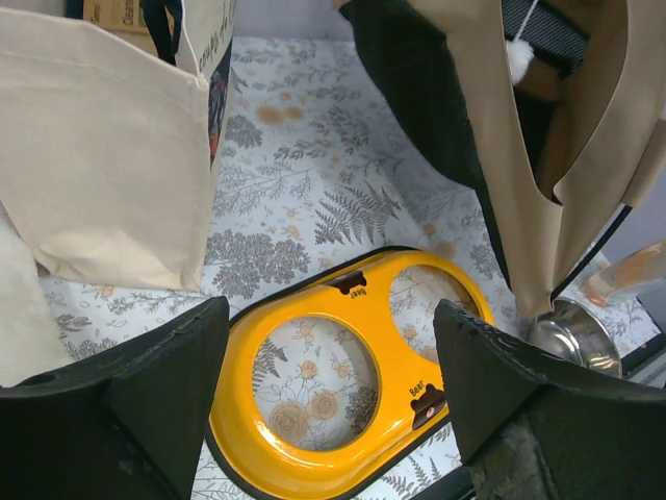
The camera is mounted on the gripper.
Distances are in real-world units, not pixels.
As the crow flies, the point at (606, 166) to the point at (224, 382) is 38.5 centimetres.
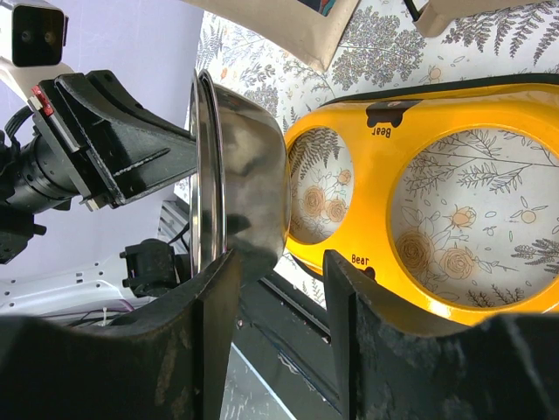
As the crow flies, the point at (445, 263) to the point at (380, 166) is 10.1 centimetres.
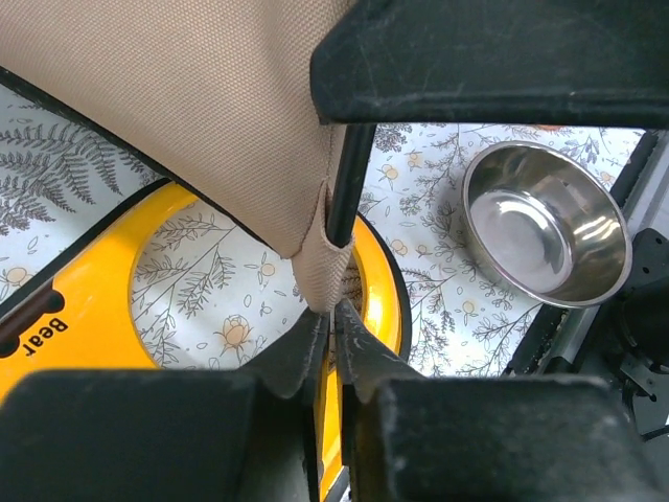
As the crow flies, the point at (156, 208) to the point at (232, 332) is 8.7 centimetres.
